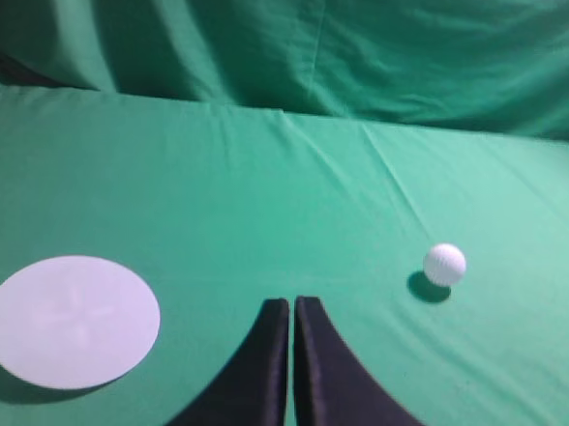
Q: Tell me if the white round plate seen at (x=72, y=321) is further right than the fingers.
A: No
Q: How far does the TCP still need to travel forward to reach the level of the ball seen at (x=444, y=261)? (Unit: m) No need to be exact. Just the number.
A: 0.31
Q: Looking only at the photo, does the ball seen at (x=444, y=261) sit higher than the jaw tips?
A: Yes
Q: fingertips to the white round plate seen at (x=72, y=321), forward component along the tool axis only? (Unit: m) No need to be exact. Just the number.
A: 0.19
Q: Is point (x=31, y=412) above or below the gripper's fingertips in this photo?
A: Below
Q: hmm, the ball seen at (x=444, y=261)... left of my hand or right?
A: right
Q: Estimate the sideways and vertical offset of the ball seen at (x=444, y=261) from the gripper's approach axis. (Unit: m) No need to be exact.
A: right 0.15, down 0.14
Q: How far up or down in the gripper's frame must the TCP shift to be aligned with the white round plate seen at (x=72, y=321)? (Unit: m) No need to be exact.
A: down 0.13
